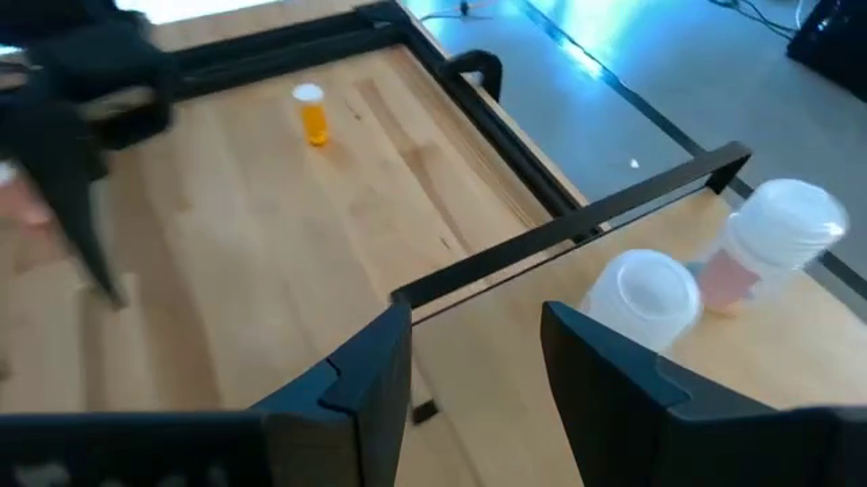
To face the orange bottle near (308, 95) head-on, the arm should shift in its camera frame up.
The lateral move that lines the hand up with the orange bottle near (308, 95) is 0.142 m left.
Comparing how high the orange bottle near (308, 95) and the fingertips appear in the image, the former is higher.
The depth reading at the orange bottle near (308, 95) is 0.423 m.
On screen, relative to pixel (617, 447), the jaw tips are higher.
